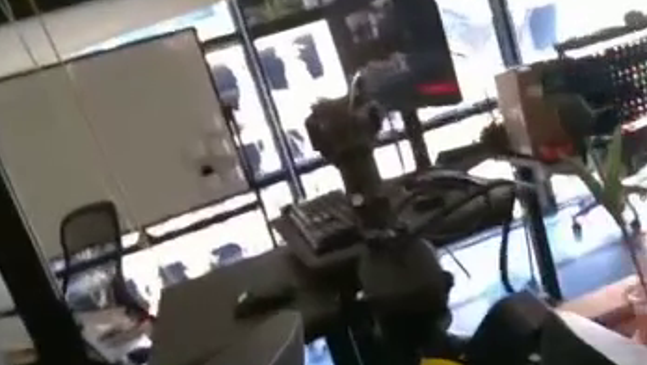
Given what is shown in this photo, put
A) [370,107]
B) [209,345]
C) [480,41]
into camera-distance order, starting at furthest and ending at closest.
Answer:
1. [480,41]
2. [209,345]
3. [370,107]

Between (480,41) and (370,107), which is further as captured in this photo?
(480,41)

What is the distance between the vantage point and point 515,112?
2653mm

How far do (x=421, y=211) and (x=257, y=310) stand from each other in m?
0.384

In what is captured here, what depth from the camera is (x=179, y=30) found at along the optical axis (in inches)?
134.06

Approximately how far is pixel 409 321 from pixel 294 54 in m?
3.242

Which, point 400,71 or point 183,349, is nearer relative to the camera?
point 183,349

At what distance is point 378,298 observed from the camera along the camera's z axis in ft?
1.497

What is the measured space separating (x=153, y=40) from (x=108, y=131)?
1.771 ft

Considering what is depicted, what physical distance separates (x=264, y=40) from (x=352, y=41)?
6.976 feet

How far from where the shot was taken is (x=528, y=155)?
8.647ft

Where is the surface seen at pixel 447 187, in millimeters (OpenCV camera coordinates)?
(270, 12, 1299)

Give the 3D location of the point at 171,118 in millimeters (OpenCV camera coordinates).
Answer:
(-803, -335, 3370)

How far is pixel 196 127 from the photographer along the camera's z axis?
3.397 meters

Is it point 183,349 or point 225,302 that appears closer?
point 183,349

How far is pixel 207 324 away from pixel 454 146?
2.309 meters

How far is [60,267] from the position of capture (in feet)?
10.193

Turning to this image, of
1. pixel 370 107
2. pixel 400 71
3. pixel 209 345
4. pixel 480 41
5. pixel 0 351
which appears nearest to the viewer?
pixel 370 107

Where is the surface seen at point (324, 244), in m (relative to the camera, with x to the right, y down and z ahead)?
(0.004, 0.120, 1.155)

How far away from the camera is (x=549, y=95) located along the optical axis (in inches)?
99.83

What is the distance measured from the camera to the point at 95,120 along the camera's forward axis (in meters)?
3.274

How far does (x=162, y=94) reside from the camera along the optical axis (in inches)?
132.33

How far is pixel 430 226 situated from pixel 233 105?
8.313ft
